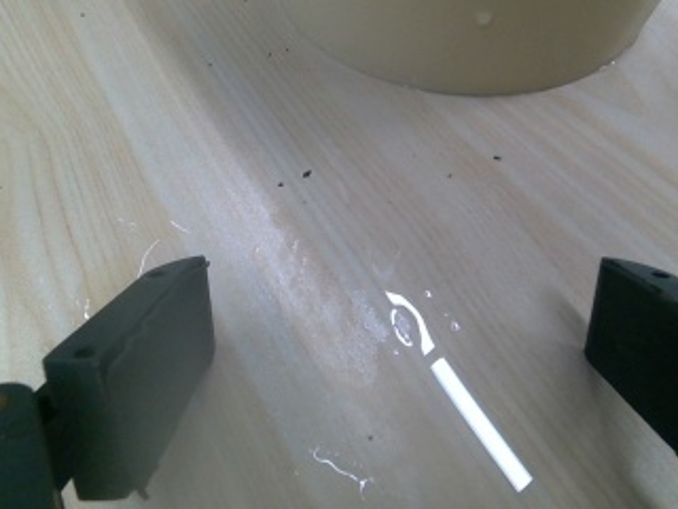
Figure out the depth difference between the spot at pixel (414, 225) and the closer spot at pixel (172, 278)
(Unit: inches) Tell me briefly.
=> My estimate is 1.6 inches.
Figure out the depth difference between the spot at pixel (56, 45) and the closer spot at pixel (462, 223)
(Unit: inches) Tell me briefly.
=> My estimate is 1.6 inches.
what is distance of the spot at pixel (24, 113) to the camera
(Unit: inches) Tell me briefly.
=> 5.5 inches or so.
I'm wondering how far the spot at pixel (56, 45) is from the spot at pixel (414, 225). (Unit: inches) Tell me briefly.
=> It comes to 5.3 inches.
